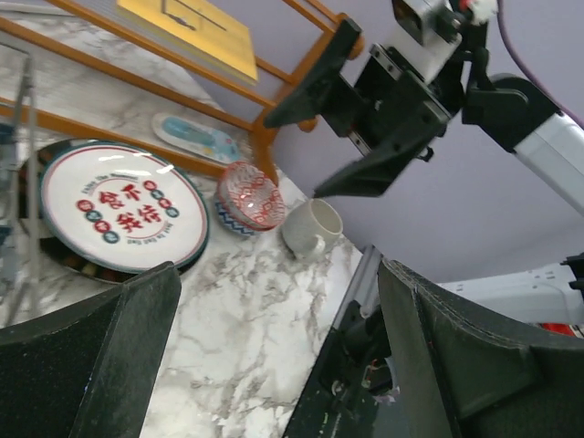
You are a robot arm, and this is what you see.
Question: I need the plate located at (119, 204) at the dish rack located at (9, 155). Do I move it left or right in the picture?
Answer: left

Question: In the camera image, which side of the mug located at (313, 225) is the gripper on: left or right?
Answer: left

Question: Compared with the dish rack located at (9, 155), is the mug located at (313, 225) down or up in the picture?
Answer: down

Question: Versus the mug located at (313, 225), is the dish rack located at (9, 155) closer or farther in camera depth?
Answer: closer

